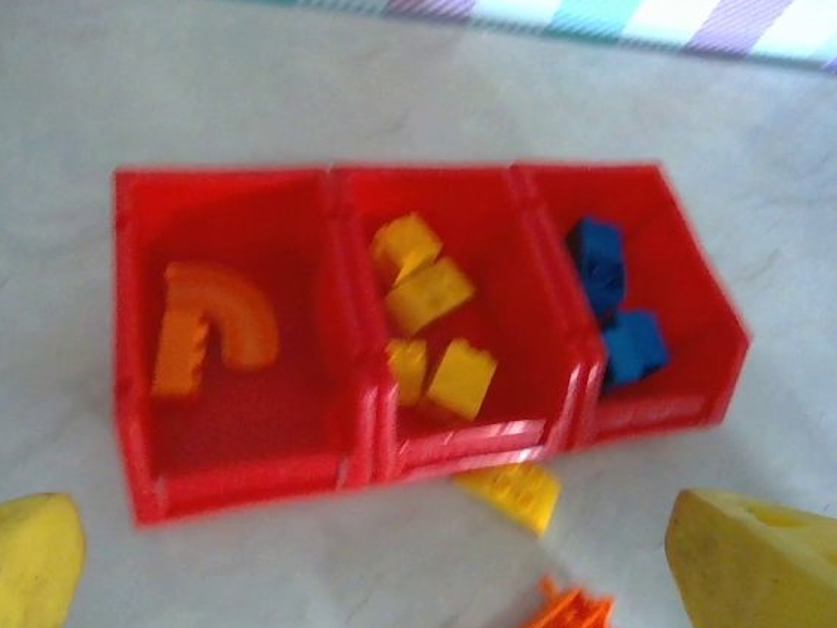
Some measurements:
Toward the yellow plate at (512, 491), does the orange brick at (177, 354) need to move up or down in the image? -> Down
Direction check: does moving the yellow plate at (512, 491) to the orange arch mean going left or right in the image? -> Left
Tell me: right or left, which way does the orange brick at (177, 354) have to move to be centred across the width of the photo? -> Right
